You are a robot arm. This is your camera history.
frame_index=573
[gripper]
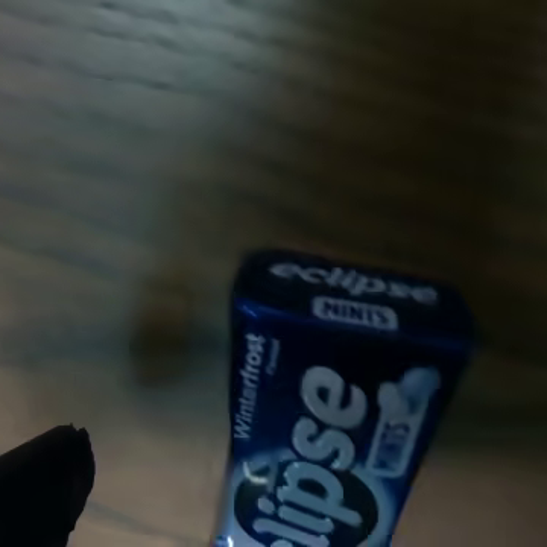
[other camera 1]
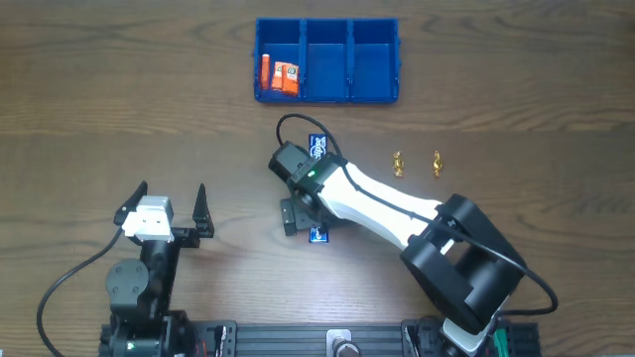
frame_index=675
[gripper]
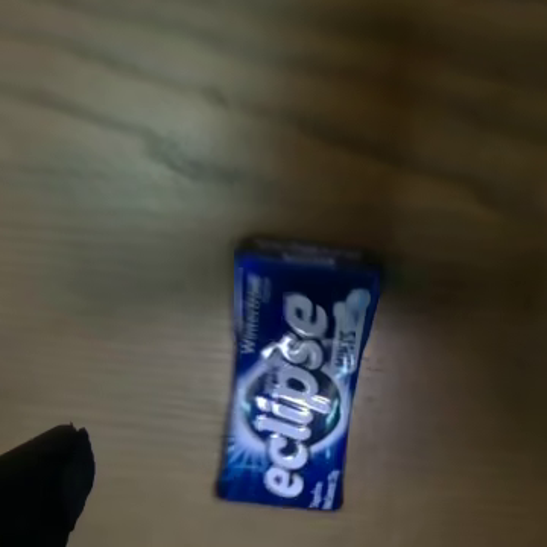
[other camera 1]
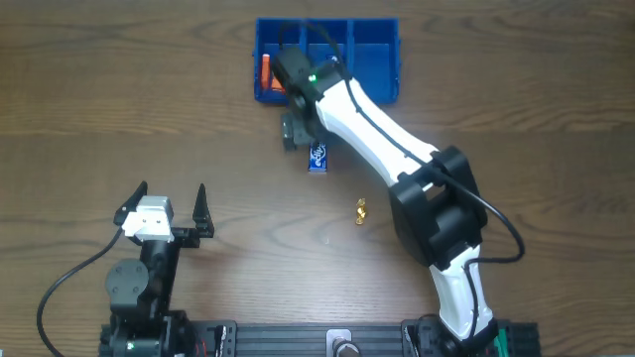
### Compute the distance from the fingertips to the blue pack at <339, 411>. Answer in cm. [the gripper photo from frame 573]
2 centimeters

